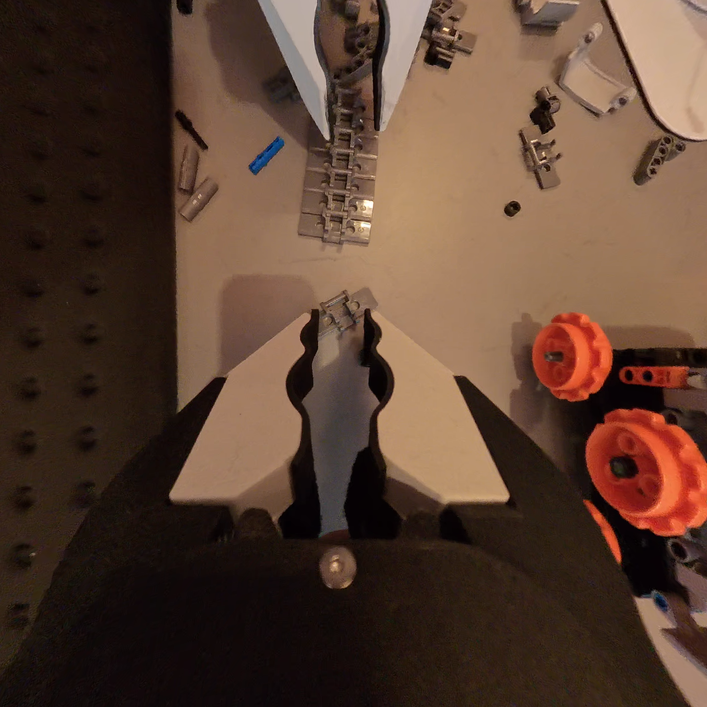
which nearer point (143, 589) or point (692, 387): point (143, 589)
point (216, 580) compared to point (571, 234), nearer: point (216, 580)
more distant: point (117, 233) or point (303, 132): point (303, 132)
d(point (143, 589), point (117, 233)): 150 mm
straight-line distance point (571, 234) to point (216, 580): 225 mm
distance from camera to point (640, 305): 188 mm
